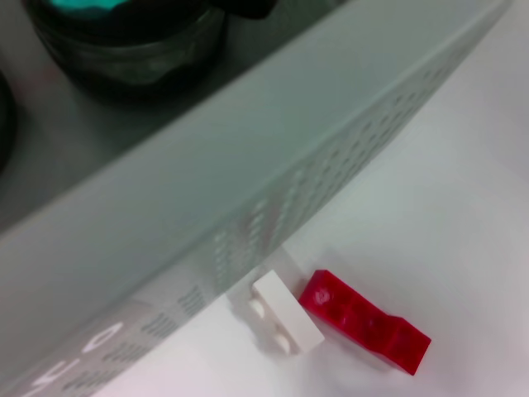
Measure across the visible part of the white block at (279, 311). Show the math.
Physical size ≈ 3.0 cm
Edges: (257, 281), (308, 350)
Size in the image = √((308 − 257)² + (350 − 281)²) = 86 px
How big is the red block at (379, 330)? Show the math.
Physical size ≈ 4.8 cm
Edges: (308, 285), (422, 358)
Size in the image = √((422 − 308)² + (358 − 285)²) = 135 px
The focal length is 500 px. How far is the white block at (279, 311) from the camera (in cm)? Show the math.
Depth = focal length × physical size / size in the image = 500 × 3.0 / 86 = 17.4 cm
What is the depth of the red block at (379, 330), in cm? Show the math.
Depth = focal length × physical size / size in the image = 500 × 4.8 / 135 = 17.8 cm
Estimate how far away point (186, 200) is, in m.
0.044
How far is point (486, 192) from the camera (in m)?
0.213
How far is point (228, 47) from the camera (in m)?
0.223
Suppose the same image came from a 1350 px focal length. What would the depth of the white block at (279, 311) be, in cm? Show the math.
Depth = focal length × physical size / size in the image = 1350 × 3.0 / 86 = 47.1 cm
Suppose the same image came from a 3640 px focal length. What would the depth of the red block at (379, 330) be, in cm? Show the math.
Depth = focal length × physical size / size in the image = 3640 × 4.8 / 135 = 129.4 cm
